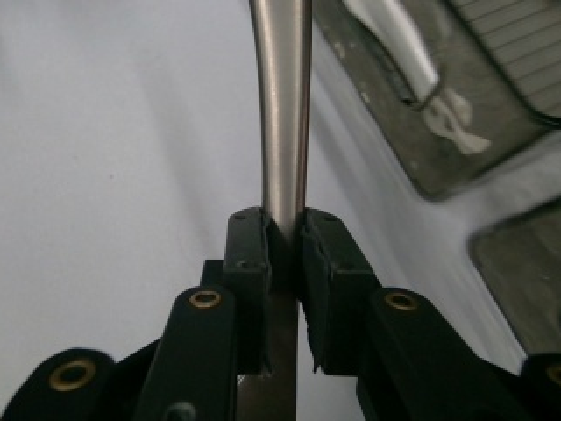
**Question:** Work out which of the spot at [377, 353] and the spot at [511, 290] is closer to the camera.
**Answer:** spot at [377, 353]

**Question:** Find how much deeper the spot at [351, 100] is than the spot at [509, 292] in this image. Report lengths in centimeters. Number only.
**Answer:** 3.5

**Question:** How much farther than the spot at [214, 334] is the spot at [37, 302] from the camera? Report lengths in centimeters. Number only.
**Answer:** 10.0

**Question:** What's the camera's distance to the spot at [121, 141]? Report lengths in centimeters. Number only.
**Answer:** 18.2

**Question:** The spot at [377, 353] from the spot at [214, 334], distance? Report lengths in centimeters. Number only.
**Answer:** 2.9

